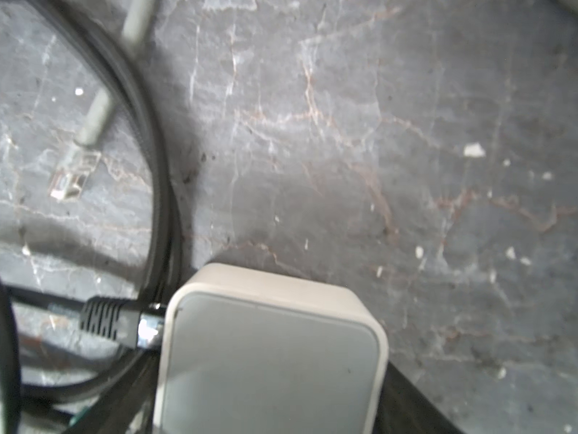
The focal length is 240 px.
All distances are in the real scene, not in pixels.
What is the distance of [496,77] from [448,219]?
48mm

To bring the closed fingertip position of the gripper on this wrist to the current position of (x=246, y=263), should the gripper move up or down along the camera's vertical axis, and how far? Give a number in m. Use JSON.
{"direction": "up", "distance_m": 0.033}

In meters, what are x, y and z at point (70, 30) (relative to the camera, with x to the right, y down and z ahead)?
(-0.081, -0.065, 0.082)

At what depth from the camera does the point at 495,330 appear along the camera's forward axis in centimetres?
10.0

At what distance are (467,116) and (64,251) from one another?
168 millimetres

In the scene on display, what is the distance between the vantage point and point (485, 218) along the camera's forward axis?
0.096 m

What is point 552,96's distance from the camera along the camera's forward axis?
93 mm

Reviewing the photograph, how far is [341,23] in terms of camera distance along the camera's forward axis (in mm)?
90

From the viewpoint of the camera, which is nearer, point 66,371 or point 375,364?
point 375,364

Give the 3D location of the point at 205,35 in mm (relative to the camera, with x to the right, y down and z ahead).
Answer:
(-32, -65, 90)

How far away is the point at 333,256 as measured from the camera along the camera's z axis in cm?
9.7

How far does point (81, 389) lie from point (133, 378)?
0.050 meters

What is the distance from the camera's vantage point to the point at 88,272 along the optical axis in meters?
0.097

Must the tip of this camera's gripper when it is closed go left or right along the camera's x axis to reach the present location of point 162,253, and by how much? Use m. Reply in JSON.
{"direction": "left", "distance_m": 0.038}

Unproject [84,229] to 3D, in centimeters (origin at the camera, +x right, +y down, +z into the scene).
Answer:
(-8.8, 0.5, 9.6)

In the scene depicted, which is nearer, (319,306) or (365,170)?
(319,306)

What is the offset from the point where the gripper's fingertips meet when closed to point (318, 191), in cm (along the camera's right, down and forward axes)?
(2.2, -6.0, 0.1)

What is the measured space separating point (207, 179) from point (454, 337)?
111 mm

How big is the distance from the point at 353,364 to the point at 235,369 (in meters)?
0.035

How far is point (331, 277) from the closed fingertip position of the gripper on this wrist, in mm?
39

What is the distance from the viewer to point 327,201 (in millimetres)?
95

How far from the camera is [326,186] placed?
0.311 feet

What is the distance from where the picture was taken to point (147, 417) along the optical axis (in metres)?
0.075

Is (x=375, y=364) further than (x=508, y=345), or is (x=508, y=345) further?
(x=508, y=345)

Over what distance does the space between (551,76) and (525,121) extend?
1.5 cm
